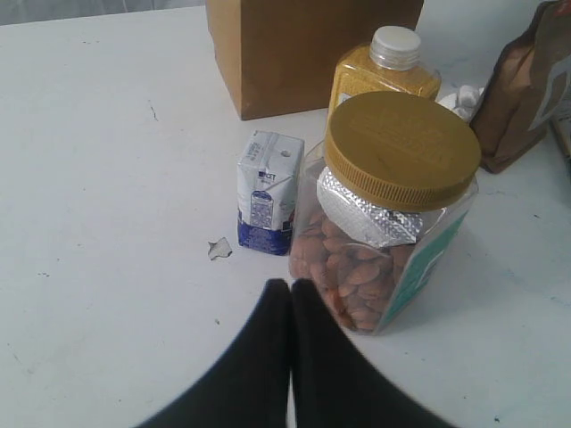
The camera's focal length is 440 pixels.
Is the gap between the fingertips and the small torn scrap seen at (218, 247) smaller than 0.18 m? nope
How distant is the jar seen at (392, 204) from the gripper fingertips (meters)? About 0.140 m.
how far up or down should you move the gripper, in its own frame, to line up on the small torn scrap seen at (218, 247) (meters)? It's 0.107 m down.
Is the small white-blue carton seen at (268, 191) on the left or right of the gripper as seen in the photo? I'm going with left.
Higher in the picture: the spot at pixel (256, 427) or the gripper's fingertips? The gripper's fingertips are higher in the picture.
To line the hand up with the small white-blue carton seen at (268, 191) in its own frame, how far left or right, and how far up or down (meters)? Move 0.013 m left and 0.041 m down.
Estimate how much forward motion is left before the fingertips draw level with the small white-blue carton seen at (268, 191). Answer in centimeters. Looks like 20.7 cm.
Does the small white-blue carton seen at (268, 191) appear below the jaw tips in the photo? Nope.
